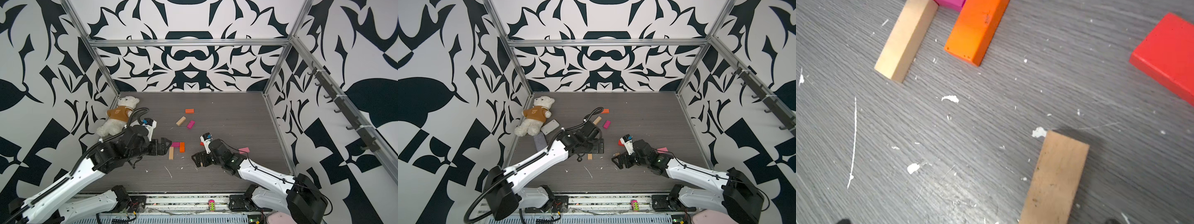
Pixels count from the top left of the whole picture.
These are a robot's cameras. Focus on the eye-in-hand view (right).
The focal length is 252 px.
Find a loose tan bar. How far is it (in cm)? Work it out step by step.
Pixel: (1050, 208)
Opposite edges: (1026, 197), (1071, 211)
Span in the image = sqrt((1071 - 1026)^2 + (211 - 197)^2) = 47 px
Real span ≈ 2.5 cm
Distance = focal length * real span / span in the image = 252 * 2.5 / 47 = 13.4 cm
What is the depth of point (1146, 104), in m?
0.146
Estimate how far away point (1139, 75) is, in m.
0.151
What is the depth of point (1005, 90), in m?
0.184
